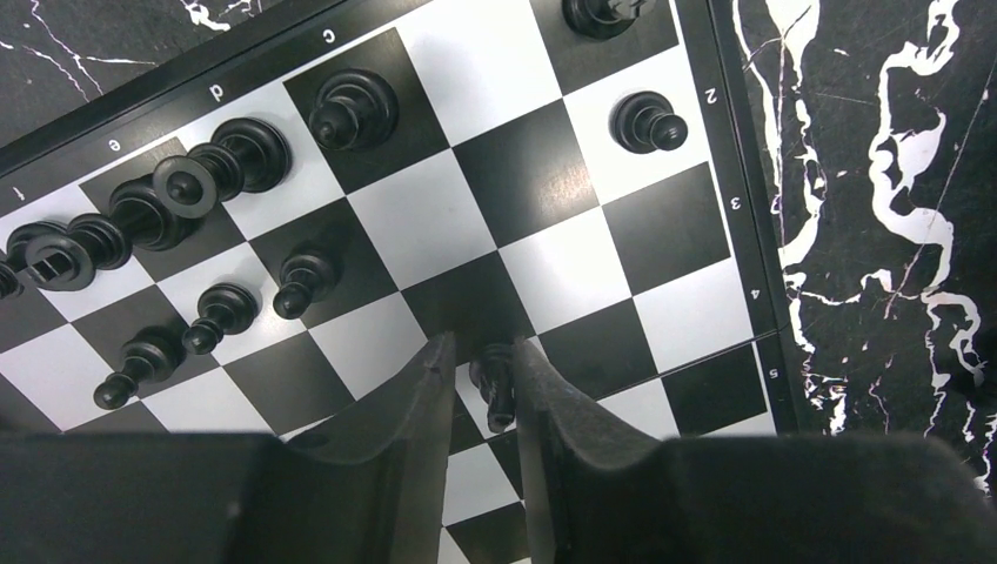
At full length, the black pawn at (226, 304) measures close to 0.9 inches.
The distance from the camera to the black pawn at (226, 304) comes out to 5.7 inches.
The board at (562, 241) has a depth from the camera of 5.8 inches.
